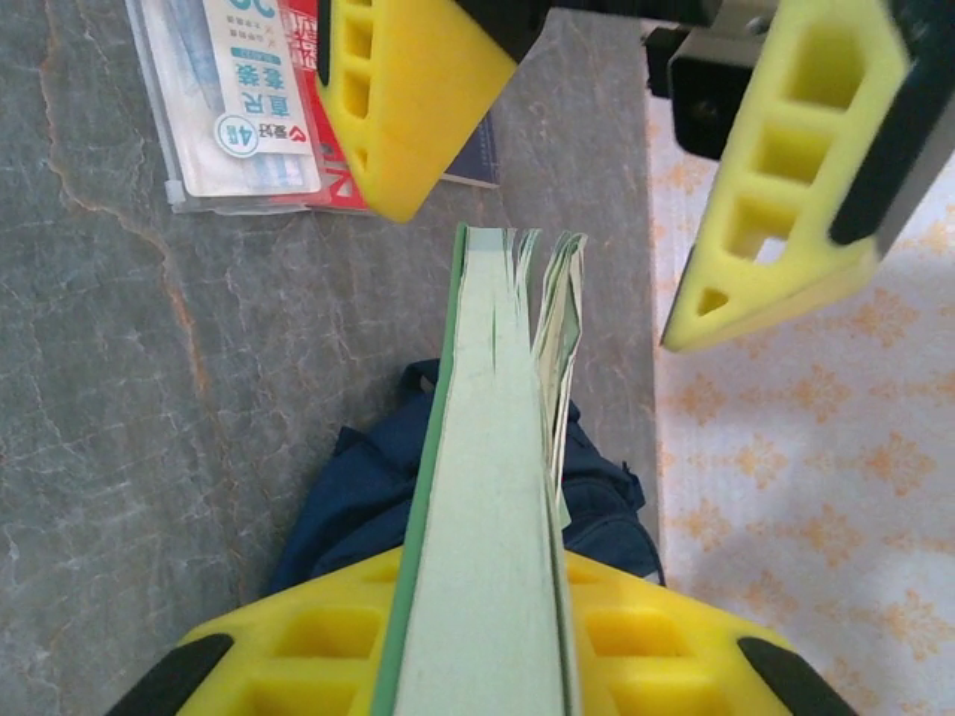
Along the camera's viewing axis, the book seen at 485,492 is 7 cm out.
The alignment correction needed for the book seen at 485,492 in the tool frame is 0 cm to the left and 3 cm up.
